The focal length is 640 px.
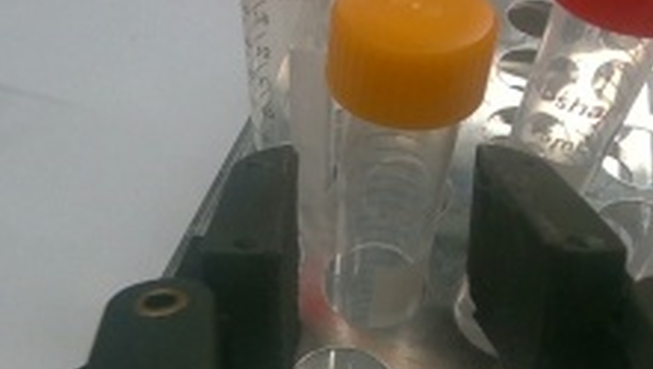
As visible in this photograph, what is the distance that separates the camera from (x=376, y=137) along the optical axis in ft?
0.272

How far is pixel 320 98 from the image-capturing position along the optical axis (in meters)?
0.115

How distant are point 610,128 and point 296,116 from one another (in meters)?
0.051

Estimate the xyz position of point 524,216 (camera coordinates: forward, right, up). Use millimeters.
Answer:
(77, 24, -4)

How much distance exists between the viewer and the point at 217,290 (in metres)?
0.073

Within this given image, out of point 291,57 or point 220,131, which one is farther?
point 220,131

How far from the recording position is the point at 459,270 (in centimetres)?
11.8

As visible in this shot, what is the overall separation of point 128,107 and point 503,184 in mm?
208

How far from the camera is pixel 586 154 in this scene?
92mm

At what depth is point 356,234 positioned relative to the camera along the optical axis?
9.9cm

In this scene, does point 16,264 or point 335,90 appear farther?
point 16,264

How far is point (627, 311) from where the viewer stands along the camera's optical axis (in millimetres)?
69

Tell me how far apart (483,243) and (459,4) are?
0.034m

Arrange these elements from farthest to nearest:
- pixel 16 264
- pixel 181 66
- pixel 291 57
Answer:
pixel 181 66, pixel 16 264, pixel 291 57

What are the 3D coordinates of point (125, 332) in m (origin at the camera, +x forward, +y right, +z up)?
(0.066, -0.021, -0.015)

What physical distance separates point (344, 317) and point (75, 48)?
0.229 m

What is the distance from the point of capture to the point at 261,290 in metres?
0.073

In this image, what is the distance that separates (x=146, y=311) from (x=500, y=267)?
4.6cm

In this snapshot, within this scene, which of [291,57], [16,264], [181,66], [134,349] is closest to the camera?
[134,349]

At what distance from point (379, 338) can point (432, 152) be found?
0.130 feet

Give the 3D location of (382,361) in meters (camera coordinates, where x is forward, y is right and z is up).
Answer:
(0.106, 0.009, -0.030)

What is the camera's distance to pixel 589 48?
0.284ft
